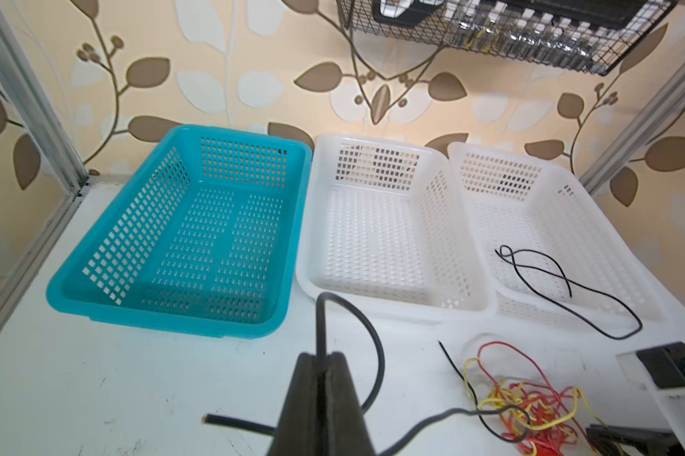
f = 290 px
### Please work out how wide the teal basket at 184,259 is.
(A) 0.258 m
(B) 0.412 m
(C) 0.162 m
(D) 0.656 m
A

### how far between the white basket at 385,238 and the teal basket at 184,259
(A) 0.622 m
(B) 0.198 m
(C) 0.351 m
C

### How far from the camera would you say the teal basket at 184,259 is?
(A) 0.469 m
(B) 2.501 m
(C) 0.819 m
(D) 1.431 m
A

